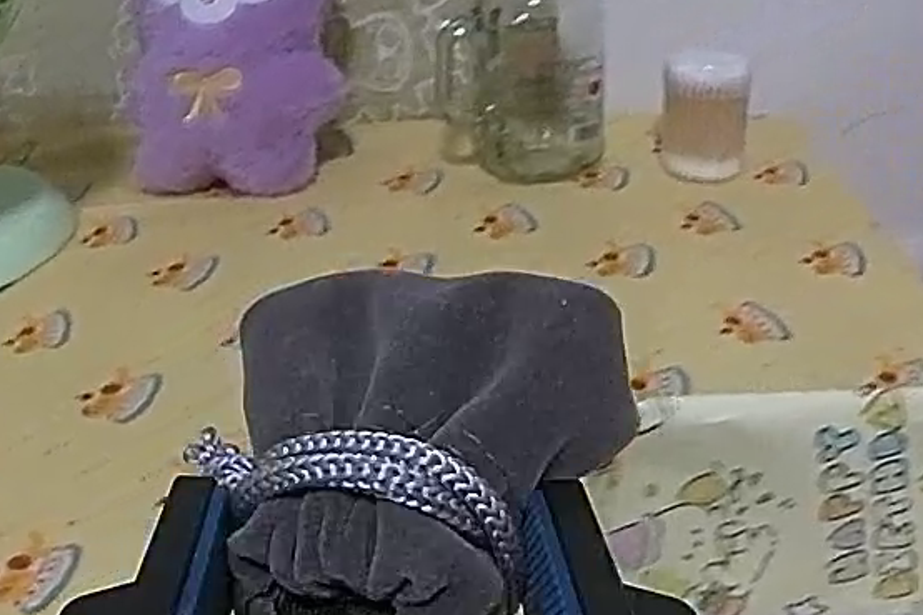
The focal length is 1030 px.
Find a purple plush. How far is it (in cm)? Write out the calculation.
Position in the image: (232, 35)
Edges: (134, 20), (327, 20)
Apparent size = 327 - 134 = 193 px
True size: about 12.4 cm
Depth = focal length * true size / apparent size = 1030 * 12.4 / 193 = 66.2 cm
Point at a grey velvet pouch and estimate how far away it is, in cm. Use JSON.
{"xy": [419, 417], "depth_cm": 12.0}
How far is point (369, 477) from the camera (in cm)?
11.1
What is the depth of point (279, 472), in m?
0.12
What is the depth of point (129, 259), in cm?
57.7
